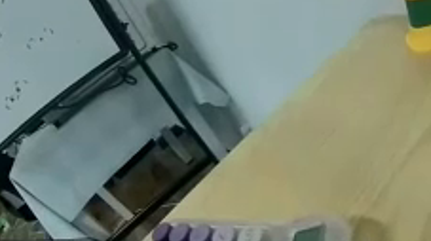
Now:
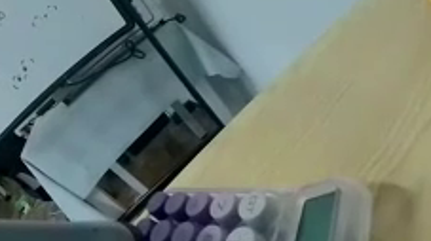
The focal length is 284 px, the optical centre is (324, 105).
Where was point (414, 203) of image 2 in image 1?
[387, 235]
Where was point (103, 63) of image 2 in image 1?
[95, 88]
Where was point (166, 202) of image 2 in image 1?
[169, 232]
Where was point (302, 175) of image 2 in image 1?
[293, 210]
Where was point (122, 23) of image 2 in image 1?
[116, 50]
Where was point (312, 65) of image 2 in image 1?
[301, 106]
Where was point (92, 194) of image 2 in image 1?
[78, 217]
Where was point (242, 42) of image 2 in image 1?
[232, 72]
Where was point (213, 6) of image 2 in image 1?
[205, 36]
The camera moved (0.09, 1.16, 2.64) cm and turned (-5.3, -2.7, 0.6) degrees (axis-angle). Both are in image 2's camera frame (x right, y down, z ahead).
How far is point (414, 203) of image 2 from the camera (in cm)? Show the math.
Match in image 1: (387, 235)
Lens distortion: too large to triangulate
Estimated depth ≈ 13.1 cm
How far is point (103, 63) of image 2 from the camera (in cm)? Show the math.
Match in image 1: (95, 88)
Lens distortion: too large to triangulate
Estimated depth ≈ 66.8 cm
